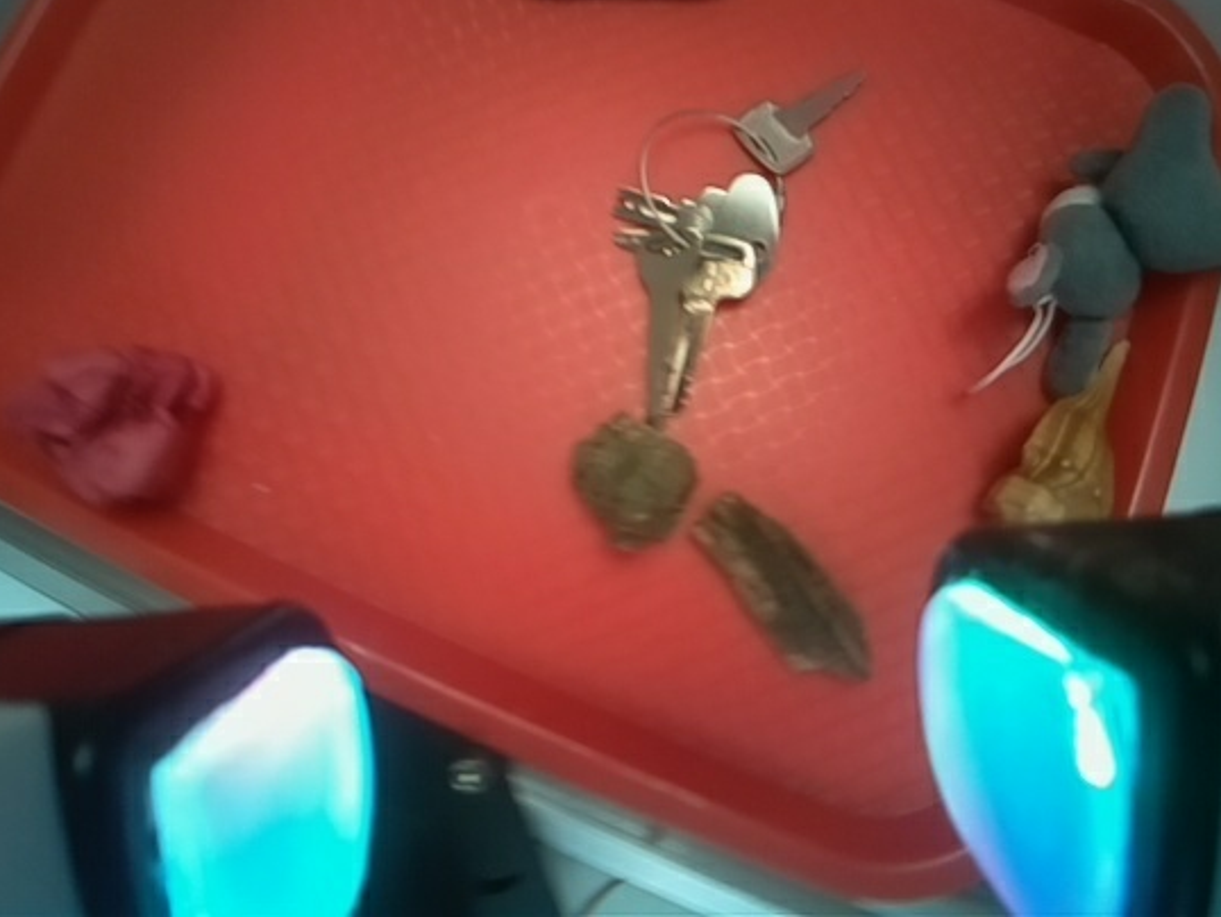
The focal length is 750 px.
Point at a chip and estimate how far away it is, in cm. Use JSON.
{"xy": [781, 589], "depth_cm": 20.9}
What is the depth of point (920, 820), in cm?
21.1
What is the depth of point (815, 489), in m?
0.23
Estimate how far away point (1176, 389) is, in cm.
22.5
